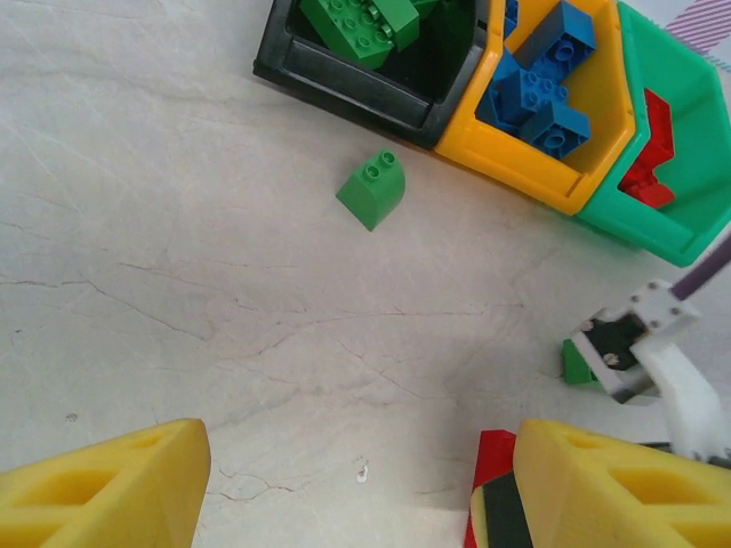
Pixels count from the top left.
Dragging the orange bin located at [529, 171] to the right in the image: toward the centre or away from the centre?
(1) away from the centre
(2) toward the centre
(1) away from the centre
If this picture were projected onto a translucent screen, which side would the green bin located at [653, 228] be on for someone watching from behind it: right or left?
(1) right
(2) left
(2) left
Of left or right, which half of the picture contains the part of the green bin located at [653, 228]?
(1) right
(2) left
(1) right
